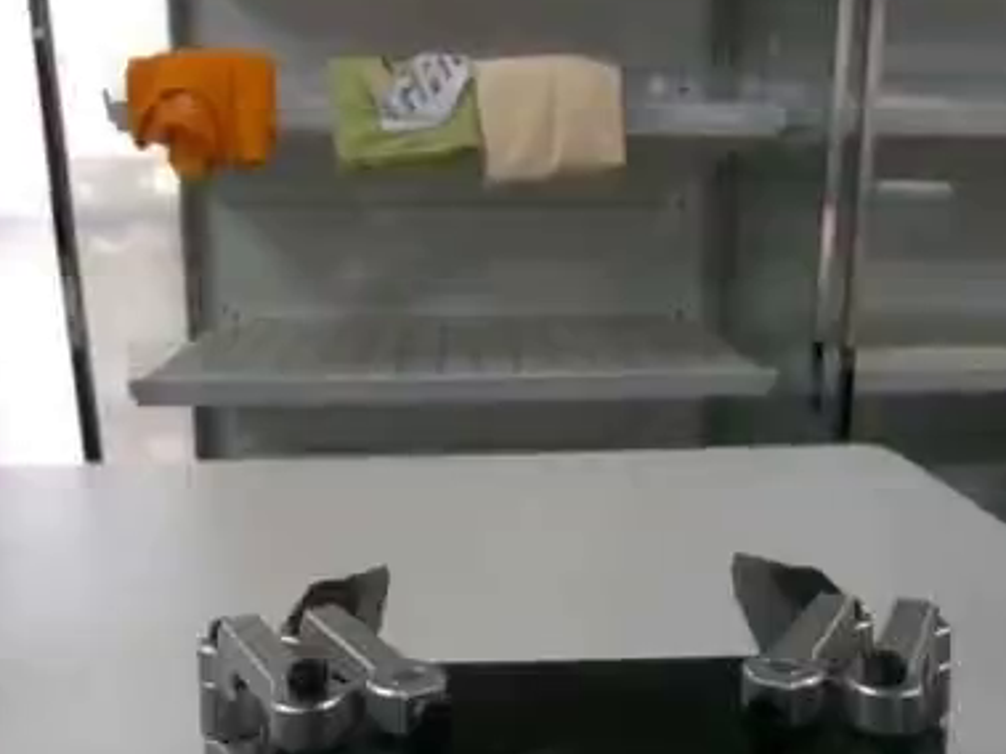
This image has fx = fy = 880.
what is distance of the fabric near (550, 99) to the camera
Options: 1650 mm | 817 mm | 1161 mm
1161 mm
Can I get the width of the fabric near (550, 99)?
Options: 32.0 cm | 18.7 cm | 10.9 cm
18.7 cm
